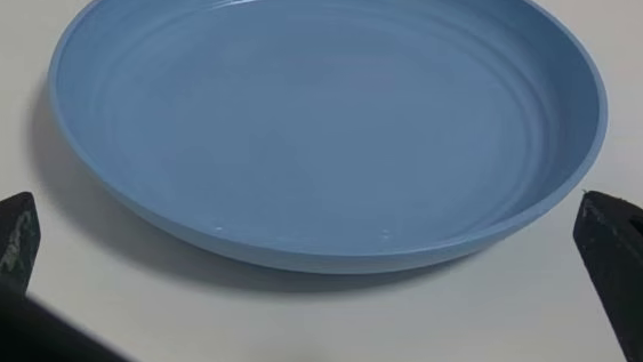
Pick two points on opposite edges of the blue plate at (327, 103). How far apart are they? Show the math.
True size ≈ 19.5 cm
Edge pixels: (54, 107), (605, 107)
Size in the image = 605 - 54 = 551 px
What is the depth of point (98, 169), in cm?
23.4
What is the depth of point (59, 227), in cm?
25.0
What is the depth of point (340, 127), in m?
0.28
